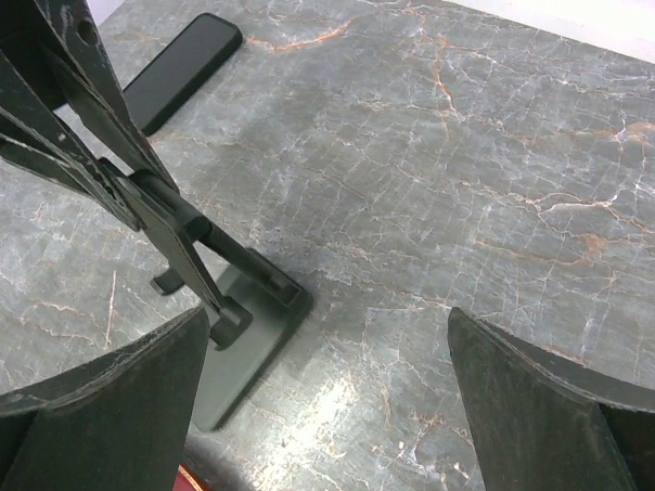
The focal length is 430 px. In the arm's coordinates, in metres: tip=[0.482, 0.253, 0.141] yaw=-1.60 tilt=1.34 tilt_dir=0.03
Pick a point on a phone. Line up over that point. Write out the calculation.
Phone: pixel (210, 38)
Where the gripper would land: (387, 384)
Gap right in the image ≈ -0.158 m
Gap up in the image ≈ 0.360 m
Image right, in the arm's axes = (cos(yaw), sin(yaw)) = (cos(-1.60), sin(-1.60)) = (-0.029, -1.000)
Image up, in the arm's axes = (-sin(yaw), cos(yaw)) = (1.000, -0.029)
Move = gap right × image right + gap up × image up = -0.158 × (-0.029, -1.000) + 0.360 × (1.000, -0.029) = (0.365, 0.148) m
New position = tip + move = (0.482, 0.253) + (0.365, 0.148) = (0.847, 0.401) m
Length of the move = √(0.365² + 0.148²) = 0.394 m
Lined up before the move (within 0.02 m)? 0.394 ≥ 0.02, so no
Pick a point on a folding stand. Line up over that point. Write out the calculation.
Folding stand: pixel (49, 64)
Where the gripper would land: (387, 384)
Gap right in the image ≈ -0.120 m
Gap up in the image ≈ 0.121 m
Image right, in the arm's axes = (cos(yaw), sin(yaw)) = (cos(-1.60), sin(-1.60)) = (-0.029, -1.000)
Image up, in the arm's axes = (-sin(yaw), cos(yaw)) = (1.000, -0.029)
Move = gap right × image right + gap up × image up = -0.120 × (-0.029, -1.000) + 0.121 × (1.000, -0.029) = (0.124, 0.116) m
New position = tip + move = (0.482, 0.253) + (0.124, 0.116) = (0.606, 0.369) m
Length of the move = √(0.124² + 0.116²) = 0.170 m
Lined up before the move (within 0.02 m)? 0.170 ≥ 0.02, so no
